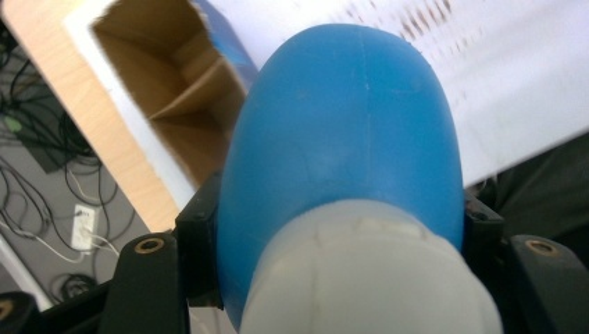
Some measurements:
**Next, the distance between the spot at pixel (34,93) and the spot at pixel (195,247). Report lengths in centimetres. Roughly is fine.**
approximately 144 centimeters

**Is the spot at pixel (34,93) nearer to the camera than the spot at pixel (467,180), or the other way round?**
the spot at pixel (467,180)

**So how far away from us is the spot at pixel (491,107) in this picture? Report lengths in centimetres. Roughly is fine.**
approximately 41 centimeters

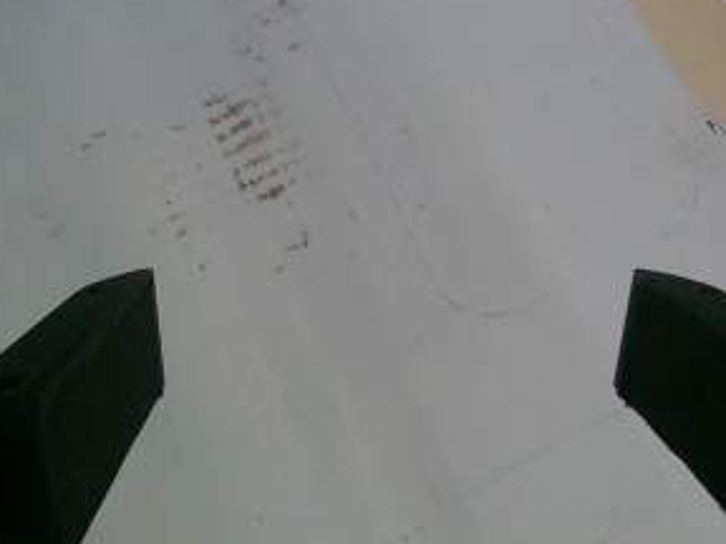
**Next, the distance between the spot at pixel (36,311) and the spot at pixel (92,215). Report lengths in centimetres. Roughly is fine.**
approximately 6 centimeters

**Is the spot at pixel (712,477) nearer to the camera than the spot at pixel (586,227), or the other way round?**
the spot at pixel (712,477)

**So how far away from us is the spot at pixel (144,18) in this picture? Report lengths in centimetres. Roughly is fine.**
approximately 32 centimeters

